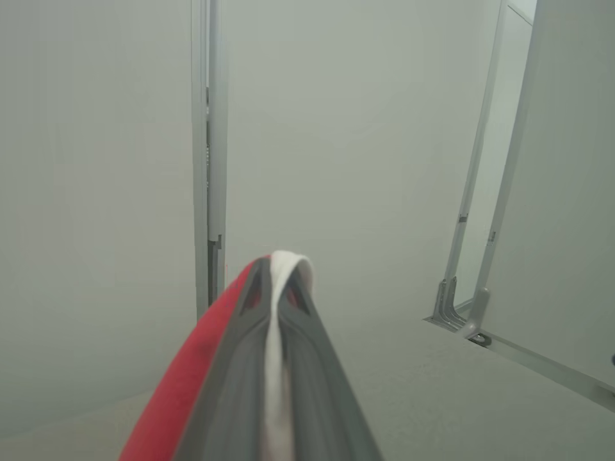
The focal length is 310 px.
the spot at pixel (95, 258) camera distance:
21.5 in
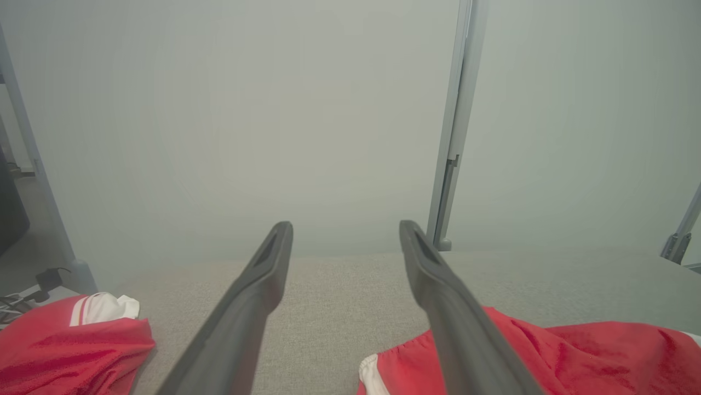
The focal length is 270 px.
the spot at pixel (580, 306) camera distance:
14.5 in
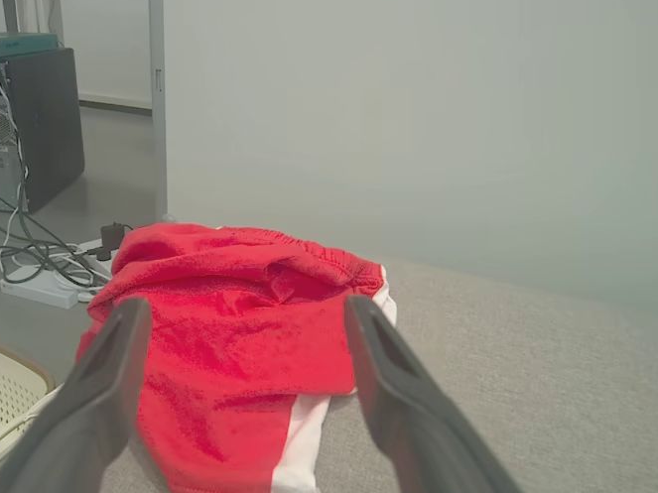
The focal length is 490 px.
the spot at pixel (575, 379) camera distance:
14.7 in
